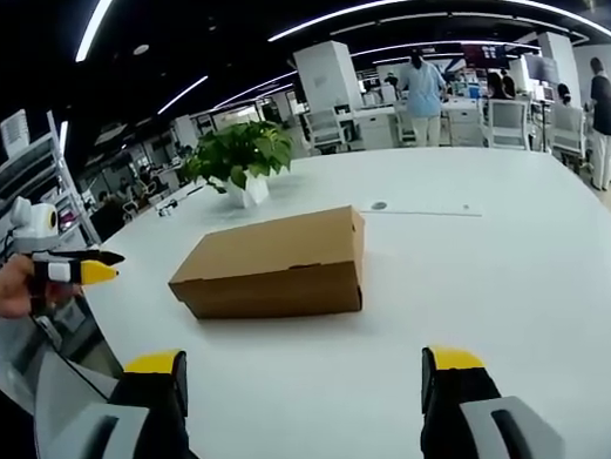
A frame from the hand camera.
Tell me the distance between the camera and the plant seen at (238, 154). 718 mm.
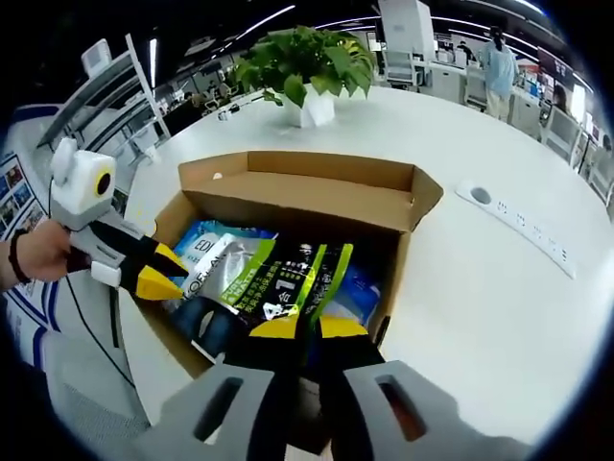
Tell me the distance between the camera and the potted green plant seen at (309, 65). 347 mm.
